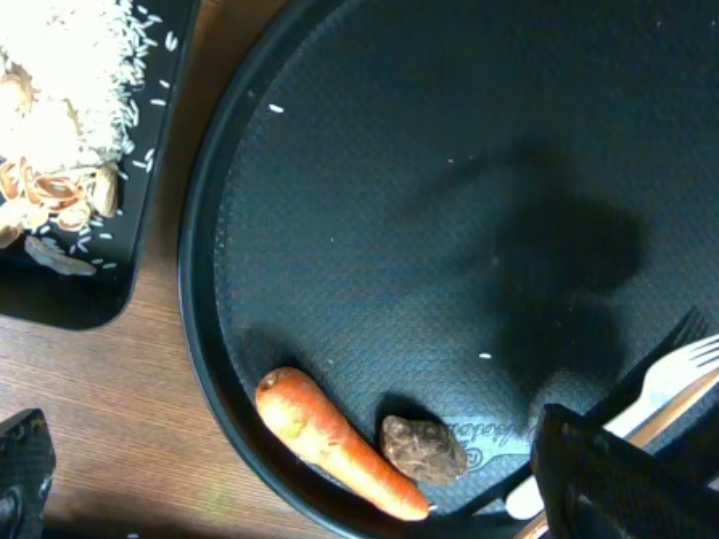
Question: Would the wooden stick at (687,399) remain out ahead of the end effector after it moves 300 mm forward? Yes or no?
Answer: no

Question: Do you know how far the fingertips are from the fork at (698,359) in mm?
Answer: 312 mm

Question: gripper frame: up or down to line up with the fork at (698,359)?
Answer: down

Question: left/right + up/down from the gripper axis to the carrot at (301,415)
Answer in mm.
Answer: right: 2 mm and down: 115 mm

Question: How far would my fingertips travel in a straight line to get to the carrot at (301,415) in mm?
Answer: 170 mm

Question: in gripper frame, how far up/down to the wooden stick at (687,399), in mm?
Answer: down: 138 mm

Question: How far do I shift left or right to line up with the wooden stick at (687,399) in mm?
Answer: right: 227 mm

